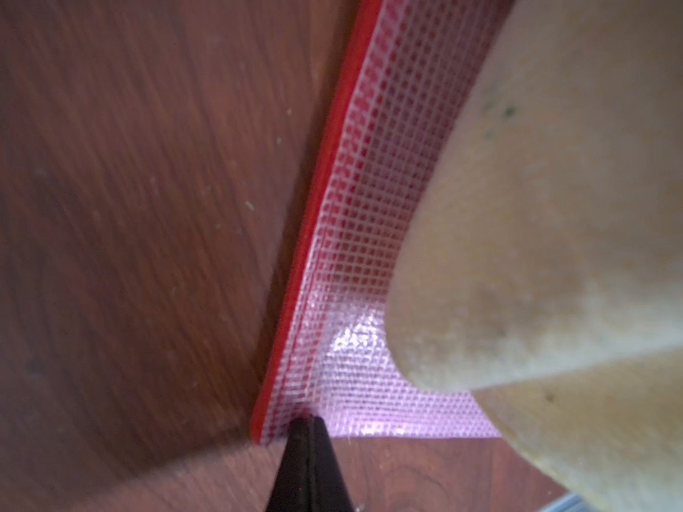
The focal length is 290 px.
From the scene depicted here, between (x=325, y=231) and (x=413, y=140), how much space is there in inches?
1.29

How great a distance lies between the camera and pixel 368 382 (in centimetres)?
10.0

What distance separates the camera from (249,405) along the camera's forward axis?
0.289ft

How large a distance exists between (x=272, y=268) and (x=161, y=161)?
0.035m

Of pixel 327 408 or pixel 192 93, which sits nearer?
pixel 192 93

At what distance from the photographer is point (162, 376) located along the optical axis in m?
0.075

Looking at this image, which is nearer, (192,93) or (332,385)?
(192,93)

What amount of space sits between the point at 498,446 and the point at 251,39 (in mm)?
187

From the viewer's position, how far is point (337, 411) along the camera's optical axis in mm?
98

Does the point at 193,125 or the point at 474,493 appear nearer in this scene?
the point at 193,125

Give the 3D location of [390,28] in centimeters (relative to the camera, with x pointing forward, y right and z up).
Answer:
(6.8, 1.1, 4.9)

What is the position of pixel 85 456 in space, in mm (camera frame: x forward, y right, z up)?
(73, -73, -53)

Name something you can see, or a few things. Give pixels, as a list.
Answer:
- cloth [572, 221]

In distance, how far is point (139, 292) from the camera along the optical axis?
0.066 meters

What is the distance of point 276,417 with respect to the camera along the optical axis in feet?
0.287

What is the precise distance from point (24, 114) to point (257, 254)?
0.052 m

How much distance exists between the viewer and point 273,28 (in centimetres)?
6.1

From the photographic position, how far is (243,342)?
0.081 meters
